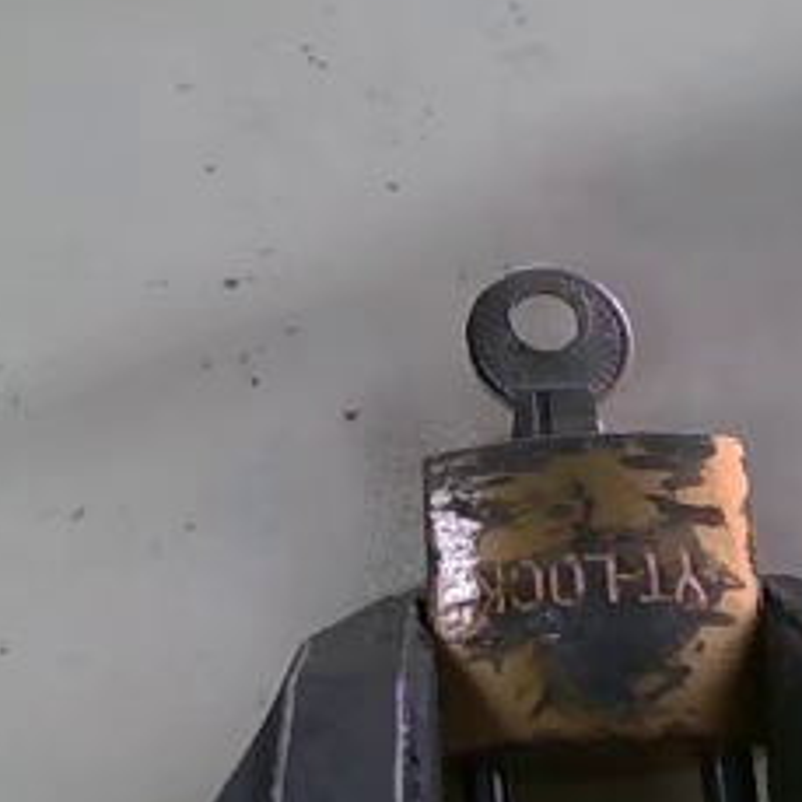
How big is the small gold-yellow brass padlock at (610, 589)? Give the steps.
Real size ≈ 2.2 cm
Opposite edges: (432, 597), (758, 583)
Size in the image = sqrt((758 - 432)^2 + (597 - 583)^2) = 326 px
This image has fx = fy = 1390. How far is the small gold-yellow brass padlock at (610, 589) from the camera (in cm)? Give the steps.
Depth = focal length * real size / size in the image = 1390 * 2.2 / 326 = 9.4 cm
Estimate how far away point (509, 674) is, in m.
0.092
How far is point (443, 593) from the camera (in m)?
0.094
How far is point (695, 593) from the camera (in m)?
0.093
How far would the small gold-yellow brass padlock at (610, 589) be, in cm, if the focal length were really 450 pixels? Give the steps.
Depth = focal length * real size / size in the image = 450 * 2.2 / 326 = 3.0 cm
